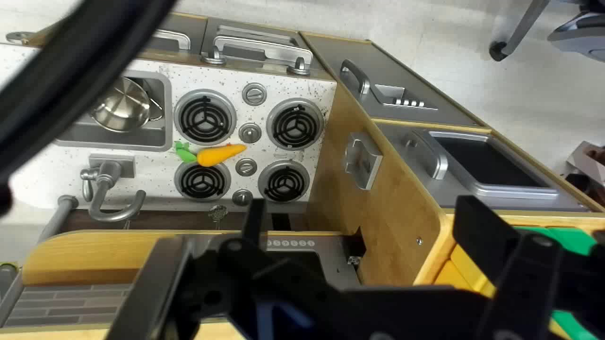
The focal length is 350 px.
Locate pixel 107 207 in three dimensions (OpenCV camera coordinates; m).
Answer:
(-0.459, 0.087, 0.818)

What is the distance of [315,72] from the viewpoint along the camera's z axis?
2.577ft

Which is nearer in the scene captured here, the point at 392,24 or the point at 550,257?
the point at 550,257

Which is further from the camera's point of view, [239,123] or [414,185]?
[239,123]

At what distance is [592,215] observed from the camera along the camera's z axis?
0.45 meters

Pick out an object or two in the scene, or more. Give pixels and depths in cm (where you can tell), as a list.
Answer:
- black cable (71, 71)
- orange-yellow carrot plush toy (220, 154): 79.7 cm
- shiny silver pot (122, 106): 73.6 cm

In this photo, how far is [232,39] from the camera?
0.79m

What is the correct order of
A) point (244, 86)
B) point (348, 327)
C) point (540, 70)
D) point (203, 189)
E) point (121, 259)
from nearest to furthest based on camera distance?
1. point (348, 327)
2. point (121, 259)
3. point (244, 86)
4. point (203, 189)
5. point (540, 70)

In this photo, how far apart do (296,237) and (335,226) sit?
0.11m

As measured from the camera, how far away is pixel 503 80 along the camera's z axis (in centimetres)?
123.7

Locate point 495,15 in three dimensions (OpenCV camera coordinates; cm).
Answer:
(61.8, -49.7, 111.2)

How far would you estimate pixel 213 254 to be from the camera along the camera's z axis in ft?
0.39

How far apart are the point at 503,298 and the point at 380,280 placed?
1.496 ft

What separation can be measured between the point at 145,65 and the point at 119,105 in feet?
0.38

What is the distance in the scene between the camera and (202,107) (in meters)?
0.74

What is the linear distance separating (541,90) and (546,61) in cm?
10.7

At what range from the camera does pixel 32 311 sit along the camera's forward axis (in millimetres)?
561

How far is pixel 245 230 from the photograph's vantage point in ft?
0.42
